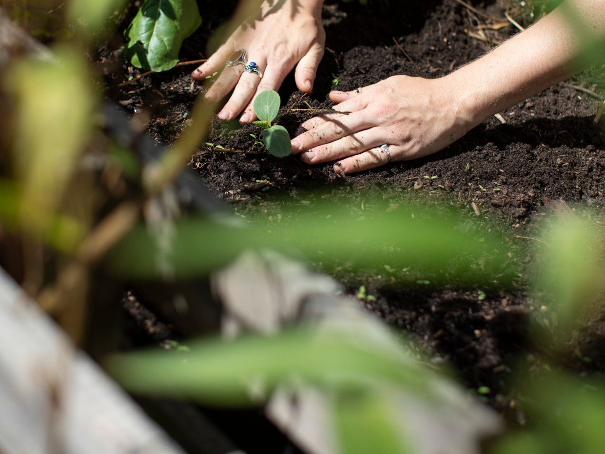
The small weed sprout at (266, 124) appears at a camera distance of 76 cm.
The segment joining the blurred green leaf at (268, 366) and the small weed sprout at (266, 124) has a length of 42 cm.
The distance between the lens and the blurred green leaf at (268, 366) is 35 cm.
